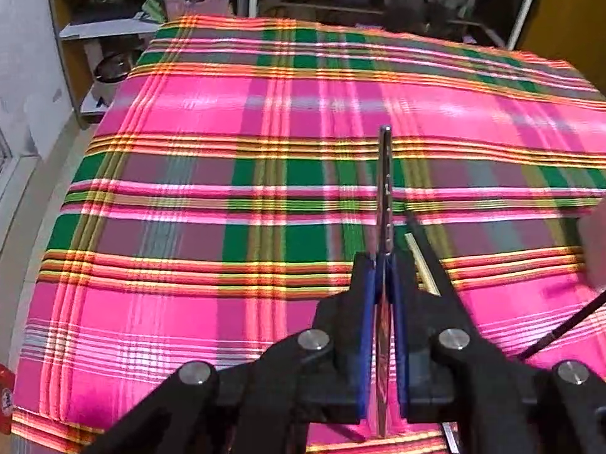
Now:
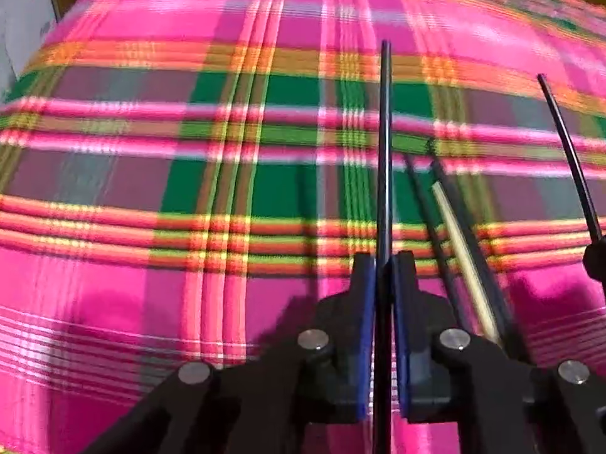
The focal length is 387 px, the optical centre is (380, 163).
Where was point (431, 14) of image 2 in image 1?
[405, 98]
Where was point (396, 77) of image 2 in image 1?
[379, 156]
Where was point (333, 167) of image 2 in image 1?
[337, 226]
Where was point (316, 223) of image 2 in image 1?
[328, 265]
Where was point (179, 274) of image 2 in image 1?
[240, 302]
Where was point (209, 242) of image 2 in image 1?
[258, 280]
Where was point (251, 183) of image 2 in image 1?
[282, 240]
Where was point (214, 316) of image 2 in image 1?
[265, 326]
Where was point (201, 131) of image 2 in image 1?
[243, 205]
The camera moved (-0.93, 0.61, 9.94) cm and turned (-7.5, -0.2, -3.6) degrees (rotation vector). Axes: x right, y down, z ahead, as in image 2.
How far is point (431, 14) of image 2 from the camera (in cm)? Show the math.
Match in image 1: (405, 98)
Lens distortion: too large to triangulate
Estimated depth ≈ 34.1 cm
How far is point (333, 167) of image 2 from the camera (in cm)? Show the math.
Match in image 1: (337, 226)
Lens distortion: small
With the camera's turn undone = (337, 226) rotated by (7.5, 0.2, 3.6) degrees = (337, 172)
Shift in y = 172 - 167 = 5 px, too small to triangulate
Estimated depth ≈ 21.2 cm
